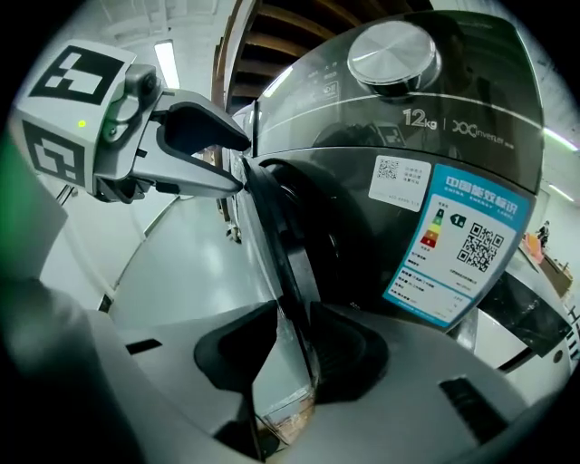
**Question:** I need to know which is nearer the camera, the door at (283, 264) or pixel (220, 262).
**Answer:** door at (283, 264)

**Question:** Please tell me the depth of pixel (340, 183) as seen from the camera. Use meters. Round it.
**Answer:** 0.12

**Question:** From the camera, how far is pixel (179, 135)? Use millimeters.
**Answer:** 111

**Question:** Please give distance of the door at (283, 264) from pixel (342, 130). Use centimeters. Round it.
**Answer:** 13

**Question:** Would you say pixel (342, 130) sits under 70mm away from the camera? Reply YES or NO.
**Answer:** NO.

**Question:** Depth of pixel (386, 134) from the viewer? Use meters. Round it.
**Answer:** 0.08

